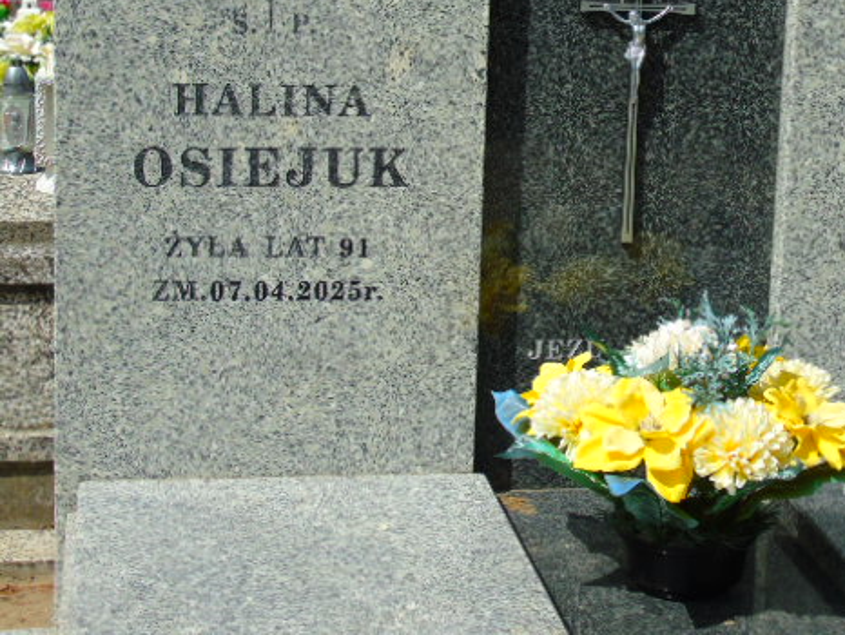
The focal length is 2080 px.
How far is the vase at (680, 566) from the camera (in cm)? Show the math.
Edge pixels: (621, 536), (755, 543)
True size ≈ 16.6 cm
Size in the image = √((755 − 621)² + (543 − 536)²) = 134 px
Distance = focal length × true size / size in the image = 2080 × 16.6 / 134 = 257.7 cm
